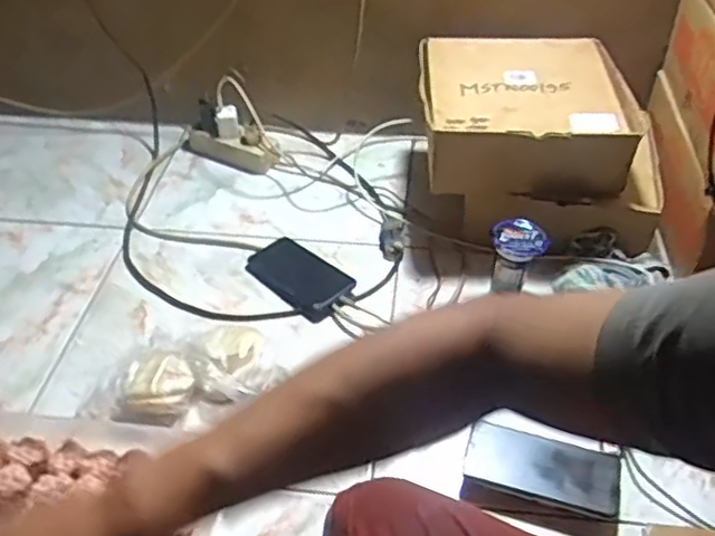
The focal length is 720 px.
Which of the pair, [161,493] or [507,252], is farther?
[507,252]

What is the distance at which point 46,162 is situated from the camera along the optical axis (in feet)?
3.896

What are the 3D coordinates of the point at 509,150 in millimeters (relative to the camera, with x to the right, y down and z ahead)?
(191, -147, 897)

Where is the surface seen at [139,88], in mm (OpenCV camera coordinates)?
(-370, -304, 1230)

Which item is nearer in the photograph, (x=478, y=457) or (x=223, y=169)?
(x=478, y=457)

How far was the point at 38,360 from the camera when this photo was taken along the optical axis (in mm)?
883

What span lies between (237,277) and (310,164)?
272 millimetres

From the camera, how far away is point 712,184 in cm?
83.1

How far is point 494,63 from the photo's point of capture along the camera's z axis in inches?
39.34

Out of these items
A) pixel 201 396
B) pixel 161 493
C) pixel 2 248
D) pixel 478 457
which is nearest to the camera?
pixel 161 493

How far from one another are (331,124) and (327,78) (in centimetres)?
10.9

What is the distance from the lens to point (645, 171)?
995 mm

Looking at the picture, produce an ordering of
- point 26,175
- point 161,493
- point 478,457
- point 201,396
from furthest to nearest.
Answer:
point 26,175 > point 201,396 > point 478,457 > point 161,493

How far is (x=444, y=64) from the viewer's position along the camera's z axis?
994mm

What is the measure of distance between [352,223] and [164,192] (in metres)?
0.306

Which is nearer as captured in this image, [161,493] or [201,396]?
[161,493]

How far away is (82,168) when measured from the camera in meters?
1.175

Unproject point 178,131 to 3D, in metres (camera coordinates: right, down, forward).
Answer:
(-0.304, -0.233, 1.231)

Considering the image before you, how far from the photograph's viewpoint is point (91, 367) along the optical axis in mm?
870

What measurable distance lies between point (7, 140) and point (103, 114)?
165mm

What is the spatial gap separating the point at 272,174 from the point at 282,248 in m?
0.183

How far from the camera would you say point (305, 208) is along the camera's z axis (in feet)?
3.576

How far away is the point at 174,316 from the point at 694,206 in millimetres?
660
